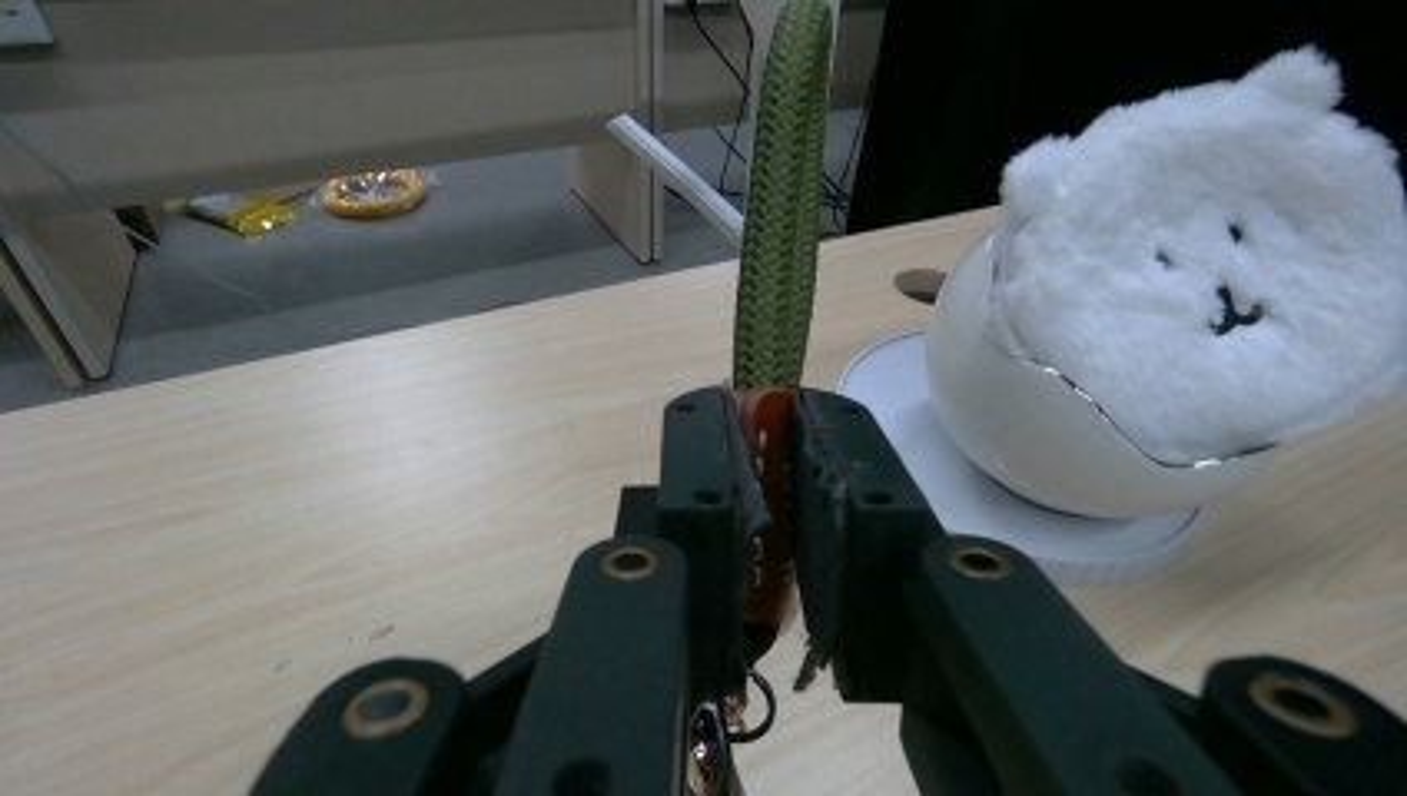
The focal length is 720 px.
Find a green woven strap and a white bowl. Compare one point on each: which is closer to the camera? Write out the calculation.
Green woven strap: at (768, 323), depth ≈ 11.3 cm
White bowl: at (1033, 429), depth ≈ 25.5 cm
Compare the depths: 11.3 < 25.5
Answer: green woven strap
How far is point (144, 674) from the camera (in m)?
0.240
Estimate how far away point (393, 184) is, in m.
2.003
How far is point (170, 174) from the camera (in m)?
1.228
